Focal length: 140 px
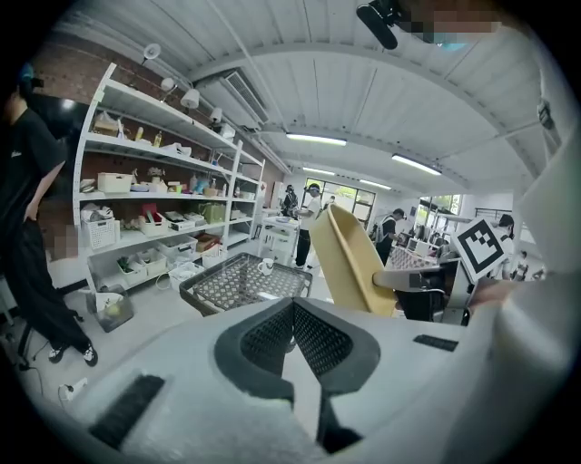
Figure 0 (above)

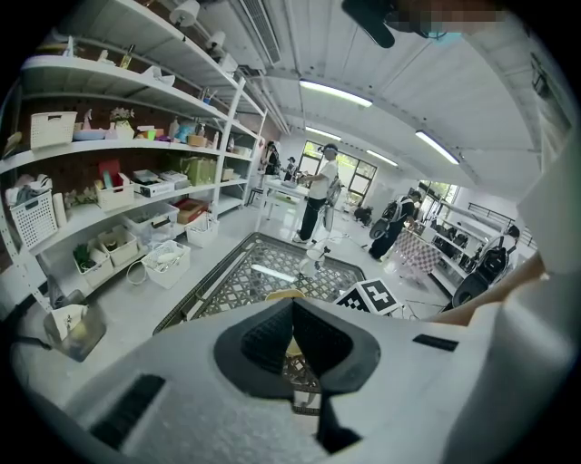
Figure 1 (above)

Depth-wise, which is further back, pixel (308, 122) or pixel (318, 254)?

pixel (308, 122)

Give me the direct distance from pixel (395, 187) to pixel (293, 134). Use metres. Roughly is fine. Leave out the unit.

4.4

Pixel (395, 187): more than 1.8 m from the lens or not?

Yes

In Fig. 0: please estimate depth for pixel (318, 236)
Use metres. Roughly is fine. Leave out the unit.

0.2

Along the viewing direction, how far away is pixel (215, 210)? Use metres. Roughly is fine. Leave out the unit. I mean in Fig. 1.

1.8

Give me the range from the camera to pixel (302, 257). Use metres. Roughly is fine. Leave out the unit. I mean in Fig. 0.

2.4

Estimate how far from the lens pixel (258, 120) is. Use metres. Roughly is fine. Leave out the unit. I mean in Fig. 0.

2.3

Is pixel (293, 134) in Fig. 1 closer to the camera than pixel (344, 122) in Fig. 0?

No

